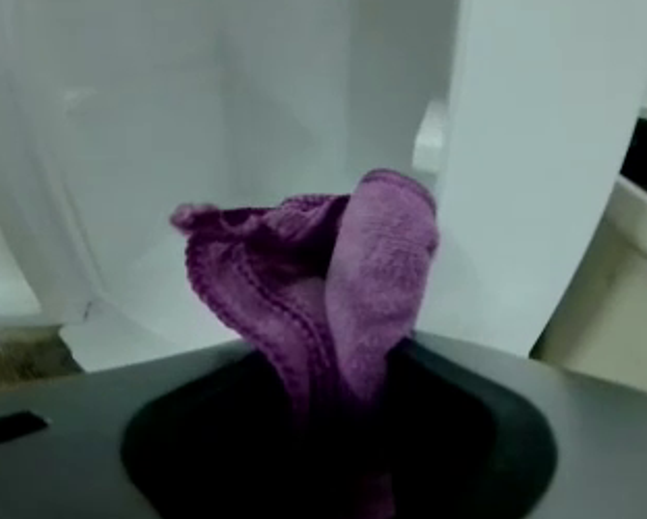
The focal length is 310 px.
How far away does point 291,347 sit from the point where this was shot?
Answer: approximately 8.9 cm
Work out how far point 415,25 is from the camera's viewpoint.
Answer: approximately 16.5 cm
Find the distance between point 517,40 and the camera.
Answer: approximately 4.7 cm
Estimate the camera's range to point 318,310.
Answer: approximately 9.4 cm
